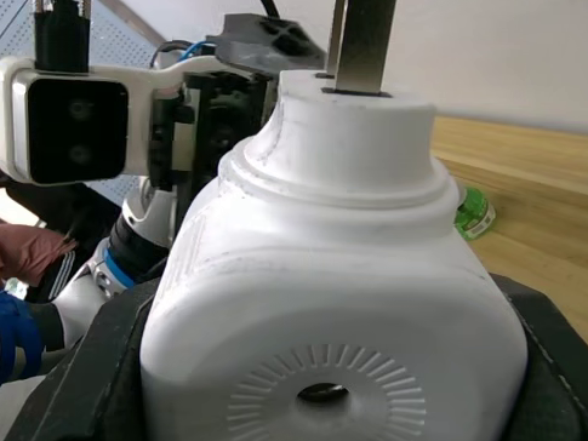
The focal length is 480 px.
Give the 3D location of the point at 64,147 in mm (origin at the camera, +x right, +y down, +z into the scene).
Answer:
(-86, -27, 174)

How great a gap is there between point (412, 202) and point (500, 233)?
39.7cm

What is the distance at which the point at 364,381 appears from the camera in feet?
0.23

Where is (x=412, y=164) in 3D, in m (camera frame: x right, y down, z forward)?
(0.017, -0.008, 0.068)

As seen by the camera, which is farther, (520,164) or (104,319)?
(520,164)

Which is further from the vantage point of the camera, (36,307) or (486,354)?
(36,307)

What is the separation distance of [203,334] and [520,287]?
0.06 metres

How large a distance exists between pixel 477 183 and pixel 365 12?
0.45 meters

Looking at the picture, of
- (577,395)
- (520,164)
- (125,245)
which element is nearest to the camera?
(577,395)

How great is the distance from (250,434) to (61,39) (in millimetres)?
165

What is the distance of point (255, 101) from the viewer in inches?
7.68

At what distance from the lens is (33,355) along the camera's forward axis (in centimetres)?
30.0

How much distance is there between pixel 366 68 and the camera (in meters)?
0.07

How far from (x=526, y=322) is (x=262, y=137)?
0.05m

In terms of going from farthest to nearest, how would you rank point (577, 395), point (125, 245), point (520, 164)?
point (520, 164), point (125, 245), point (577, 395)

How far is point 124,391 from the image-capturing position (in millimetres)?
64

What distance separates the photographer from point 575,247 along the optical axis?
37.2 cm

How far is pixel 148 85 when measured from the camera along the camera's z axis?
0.616 feet

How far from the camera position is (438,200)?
7.1 cm

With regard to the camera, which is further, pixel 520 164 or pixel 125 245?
pixel 520 164

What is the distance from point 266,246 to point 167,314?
16mm

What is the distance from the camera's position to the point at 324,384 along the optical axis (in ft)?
0.24

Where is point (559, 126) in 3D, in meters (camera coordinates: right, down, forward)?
(0.245, -0.086, 0.450)
